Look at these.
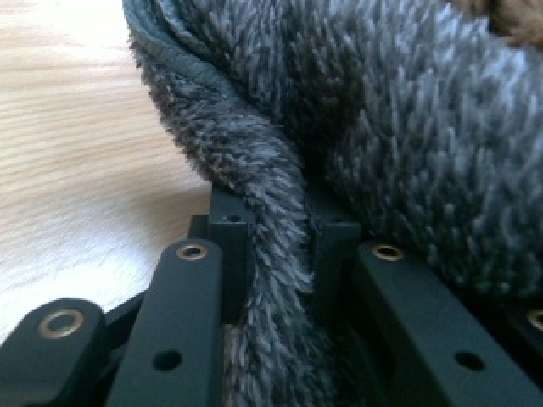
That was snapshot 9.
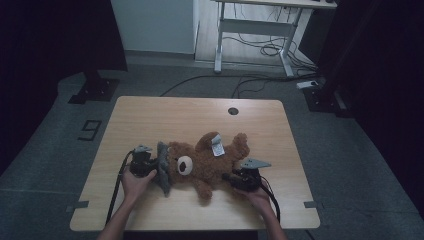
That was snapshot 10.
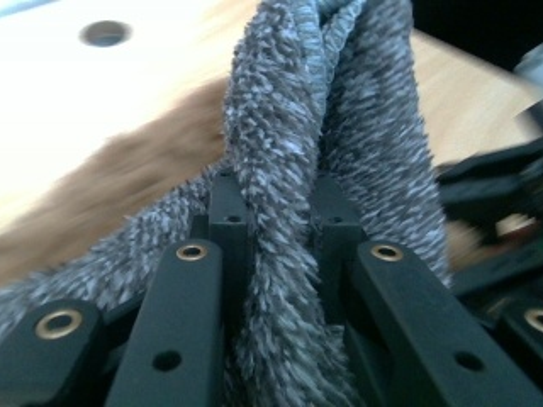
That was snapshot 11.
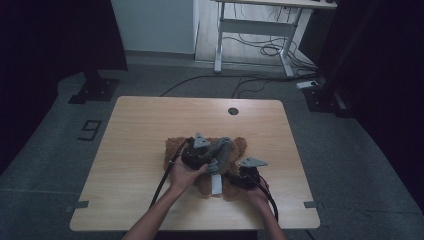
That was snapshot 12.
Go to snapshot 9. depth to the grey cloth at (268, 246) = 8.6 centimeters
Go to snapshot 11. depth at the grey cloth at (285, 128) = 10.0 centimeters
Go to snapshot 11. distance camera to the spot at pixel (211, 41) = 36.4 centimeters
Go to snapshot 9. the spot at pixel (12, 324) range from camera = 10.0 centimeters
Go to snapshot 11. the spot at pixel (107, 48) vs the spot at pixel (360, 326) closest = The spot at pixel (360, 326)
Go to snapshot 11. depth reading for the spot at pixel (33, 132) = 26.7 centimeters
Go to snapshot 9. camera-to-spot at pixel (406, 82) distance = 7.0 centimeters
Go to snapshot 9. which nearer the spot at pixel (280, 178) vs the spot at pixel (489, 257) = The spot at pixel (489, 257)
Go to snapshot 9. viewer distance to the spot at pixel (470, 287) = 7.0 centimeters
